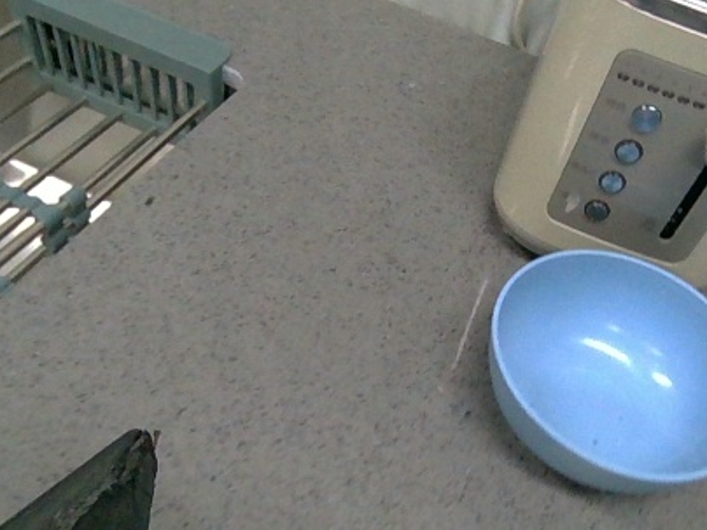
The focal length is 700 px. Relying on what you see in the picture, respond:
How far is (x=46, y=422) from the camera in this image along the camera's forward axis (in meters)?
0.332

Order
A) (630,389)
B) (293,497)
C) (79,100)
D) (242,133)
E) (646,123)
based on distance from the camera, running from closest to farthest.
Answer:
(293,497) < (646,123) < (630,389) < (242,133) < (79,100)

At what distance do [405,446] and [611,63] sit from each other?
8.33 inches

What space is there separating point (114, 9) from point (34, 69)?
3.84 inches

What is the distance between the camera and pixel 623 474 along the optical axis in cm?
28.4

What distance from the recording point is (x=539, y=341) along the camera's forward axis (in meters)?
0.383

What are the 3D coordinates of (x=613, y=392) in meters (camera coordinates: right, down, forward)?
(0.145, 0.071, 0.381)

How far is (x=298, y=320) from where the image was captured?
392mm

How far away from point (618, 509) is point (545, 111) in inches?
8.33

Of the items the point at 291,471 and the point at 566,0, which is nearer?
the point at 291,471

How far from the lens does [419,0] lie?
665 mm

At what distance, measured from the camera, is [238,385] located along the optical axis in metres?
0.358

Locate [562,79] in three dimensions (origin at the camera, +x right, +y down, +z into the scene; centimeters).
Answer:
(10.8, -9.5, 36.5)

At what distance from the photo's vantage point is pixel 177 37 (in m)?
0.568

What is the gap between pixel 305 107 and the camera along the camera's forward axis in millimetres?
537

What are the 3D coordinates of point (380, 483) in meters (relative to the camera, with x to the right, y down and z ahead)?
(0.013, 0.105, 0.329)

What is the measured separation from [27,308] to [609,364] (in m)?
0.322

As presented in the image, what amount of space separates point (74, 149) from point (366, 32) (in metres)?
0.264

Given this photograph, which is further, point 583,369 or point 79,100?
point 79,100

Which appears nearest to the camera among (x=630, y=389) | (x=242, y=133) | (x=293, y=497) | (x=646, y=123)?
(x=293, y=497)

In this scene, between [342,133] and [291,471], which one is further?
[342,133]

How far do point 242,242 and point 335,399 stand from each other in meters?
0.124

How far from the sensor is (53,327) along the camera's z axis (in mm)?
371
